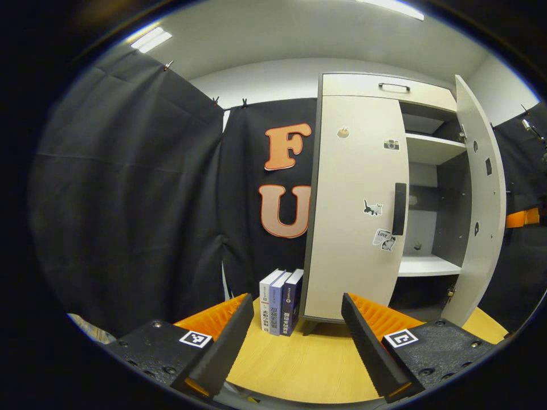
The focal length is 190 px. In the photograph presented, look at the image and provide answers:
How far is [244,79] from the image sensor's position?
1.077m

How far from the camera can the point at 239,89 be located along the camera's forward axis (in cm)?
107.2

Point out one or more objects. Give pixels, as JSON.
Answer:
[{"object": "wooden table", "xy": [305, 370]}]

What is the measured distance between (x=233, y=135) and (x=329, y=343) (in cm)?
129.0

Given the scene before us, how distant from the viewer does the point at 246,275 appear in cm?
104.8

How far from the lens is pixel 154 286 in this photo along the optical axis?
0.614m

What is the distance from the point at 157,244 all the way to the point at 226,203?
493 millimetres

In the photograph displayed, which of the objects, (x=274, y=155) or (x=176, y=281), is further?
(x=274, y=155)

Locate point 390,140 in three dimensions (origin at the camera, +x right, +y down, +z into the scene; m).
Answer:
(0.306, -0.200, 0.386)

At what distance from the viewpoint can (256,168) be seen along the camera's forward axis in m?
1.026

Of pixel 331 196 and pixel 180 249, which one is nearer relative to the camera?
pixel 331 196

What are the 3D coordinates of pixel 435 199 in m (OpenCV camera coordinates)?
(0.688, -0.030, 0.557)

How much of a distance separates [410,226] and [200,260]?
3.521 ft

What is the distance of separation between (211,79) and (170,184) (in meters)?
1.211

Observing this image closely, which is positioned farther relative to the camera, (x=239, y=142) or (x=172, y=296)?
(x=239, y=142)

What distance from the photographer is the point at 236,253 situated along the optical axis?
1047 mm

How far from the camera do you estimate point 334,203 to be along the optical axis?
0.451 m

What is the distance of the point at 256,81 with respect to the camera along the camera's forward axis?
105.0 cm
